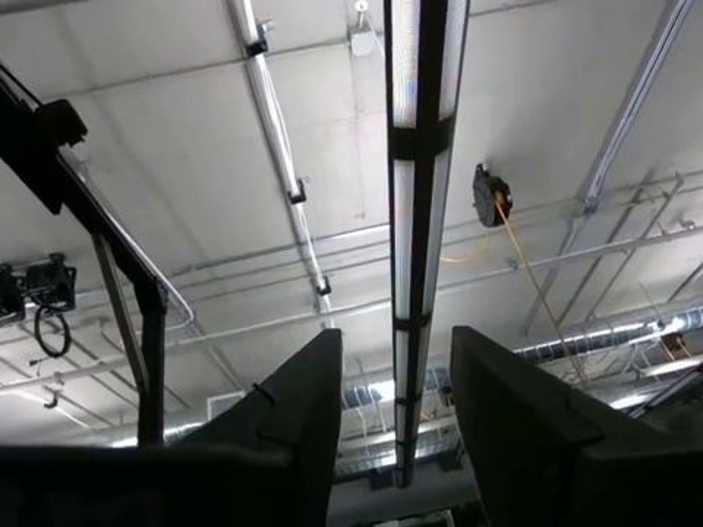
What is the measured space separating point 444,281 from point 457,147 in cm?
121.8

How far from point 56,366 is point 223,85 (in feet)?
7.466

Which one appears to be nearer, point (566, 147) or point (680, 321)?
point (566, 147)

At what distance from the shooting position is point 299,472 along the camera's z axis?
60mm

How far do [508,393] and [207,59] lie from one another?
2.066 metres

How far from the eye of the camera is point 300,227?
273.6 cm

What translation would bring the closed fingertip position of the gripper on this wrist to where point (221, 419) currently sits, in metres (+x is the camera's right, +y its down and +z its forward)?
(-0.028, 0.002, -0.045)

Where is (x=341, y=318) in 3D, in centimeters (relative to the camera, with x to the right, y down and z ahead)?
(-7.2, 41.2, 355.4)

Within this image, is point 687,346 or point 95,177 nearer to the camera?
point 95,177

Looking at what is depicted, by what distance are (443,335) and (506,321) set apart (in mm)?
574

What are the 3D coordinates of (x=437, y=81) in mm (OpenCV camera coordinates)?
(224, -478, 1245)

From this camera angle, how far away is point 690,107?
271.7cm

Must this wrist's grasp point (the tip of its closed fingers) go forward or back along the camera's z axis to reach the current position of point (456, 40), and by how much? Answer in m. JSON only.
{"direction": "forward", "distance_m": 1.067}

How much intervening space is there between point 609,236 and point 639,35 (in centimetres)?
168.2

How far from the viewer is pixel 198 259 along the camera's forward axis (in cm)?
278.2

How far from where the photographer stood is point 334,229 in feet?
9.283

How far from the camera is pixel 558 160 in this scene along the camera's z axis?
280.7 cm

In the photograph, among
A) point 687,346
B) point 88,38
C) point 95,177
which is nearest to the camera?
point 88,38

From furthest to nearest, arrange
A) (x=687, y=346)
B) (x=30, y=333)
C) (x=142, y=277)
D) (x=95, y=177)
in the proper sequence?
(x=687, y=346), (x=30, y=333), (x=95, y=177), (x=142, y=277)

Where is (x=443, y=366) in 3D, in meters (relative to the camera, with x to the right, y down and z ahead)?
(0.869, 0.982, 4.506)

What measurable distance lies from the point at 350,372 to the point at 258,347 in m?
0.992

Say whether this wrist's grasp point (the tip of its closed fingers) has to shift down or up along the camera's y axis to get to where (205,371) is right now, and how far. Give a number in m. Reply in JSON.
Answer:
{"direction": "down", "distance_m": 0.828}

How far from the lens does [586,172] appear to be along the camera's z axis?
2936mm

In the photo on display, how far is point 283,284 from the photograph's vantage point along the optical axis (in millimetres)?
3154

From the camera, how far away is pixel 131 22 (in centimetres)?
171.0

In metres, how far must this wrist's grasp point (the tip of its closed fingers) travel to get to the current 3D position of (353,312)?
3.407
